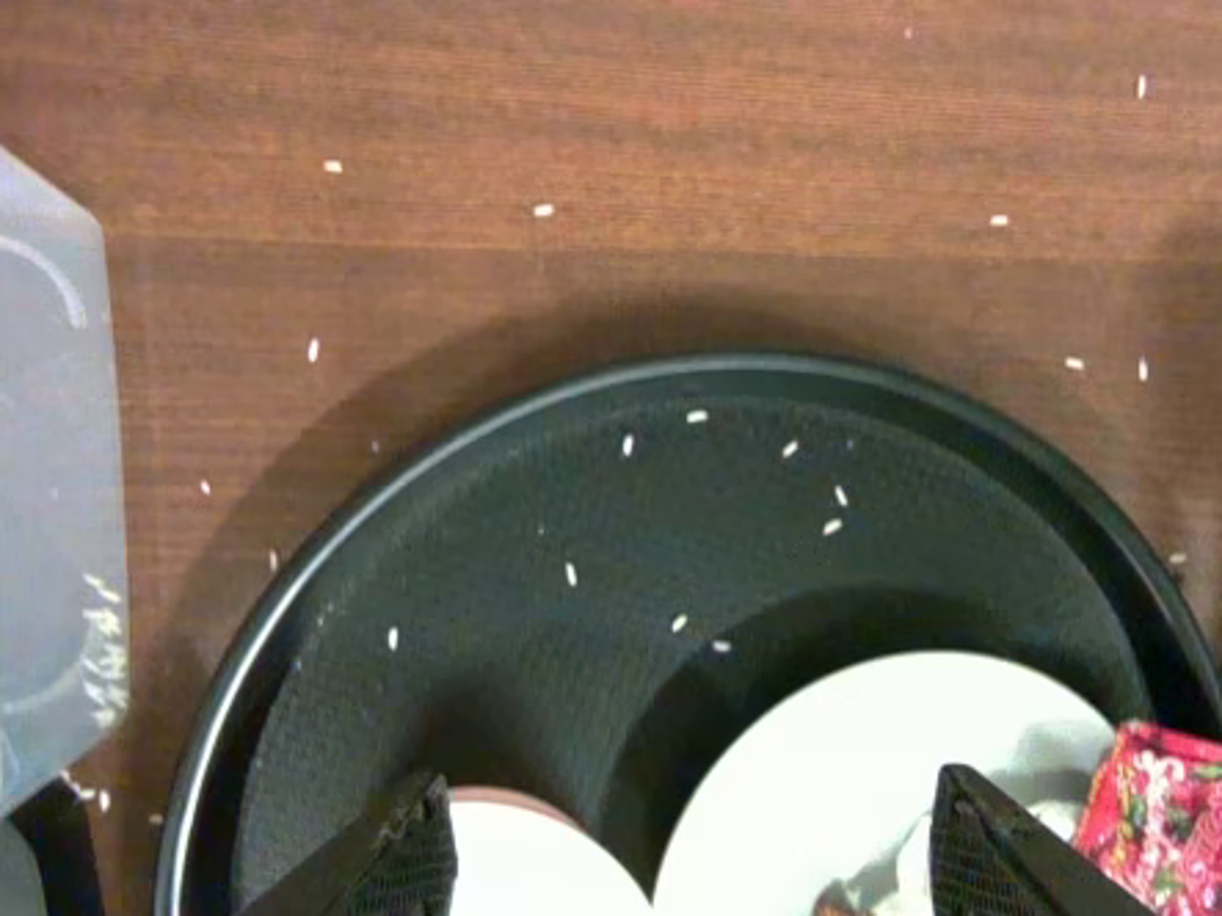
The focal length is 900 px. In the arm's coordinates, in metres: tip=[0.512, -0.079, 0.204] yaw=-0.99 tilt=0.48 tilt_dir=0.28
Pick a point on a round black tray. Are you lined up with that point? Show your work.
Round black tray: at (622, 594)
Going straight down, the gripper lands at: (602, 601)
Gap right in the picture ≈ 0.006 m
Gap up in the picture ≈ 0.002 m
Picture right, in the arm's axes = (cos(yaw), sin(yaw)) = (cos(-0.99), sin(-0.99)) = (0.549, -0.836)
Picture up, in the arm's axes = (-sin(yaw), cos(yaw)) = (0.836, 0.549)
Move = gap right · picture right + gap up · picture up = 0.006 · (0.549, -0.836) + 0.002 · (0.836, 0.549) = (0.005, -0.004) m
New position = tip + move = (0.512, -0.079) + (0.005, -0.004) = (0.517, -0.083) m
Distance to move = √(0.005² + (-0.004)²) = 0.006 m
Lined up (within 0.02 m)? 0.006 < 0.02, so yes
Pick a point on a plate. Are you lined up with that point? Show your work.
Plate: at (812, 801)
Going straight down, the gripper lands at: (602, 601)
Gap right in the picture ≈ 0.072 m
Gap up in the picture ≈ -0.070 m
Picture right, in the arm's axes = (cos(yaw), sin(yaw)) = (cos(-0.99), sin(-0.99)) = (0.549, -0.836)
Picture up, in the arm's axes = (-sin(yaw), cos(yaw)) = (0.836, 0.549)
Move = gap right · picture right + gap up · picture up = 0.072 · (0.549, -0.836) + (-0.070) · (0.836, 0.549) = (-0.019, -0.099) m
New position = tip + move = (0.512, -0.079) + (-0.019, -0.099) = (0.493, -0.178) m
Distance to move = √((-0.019)² + (-0.099)²) = 0.101 m
Lined up (within 0.02 m)? 0.101 ≥ 0.02, so no
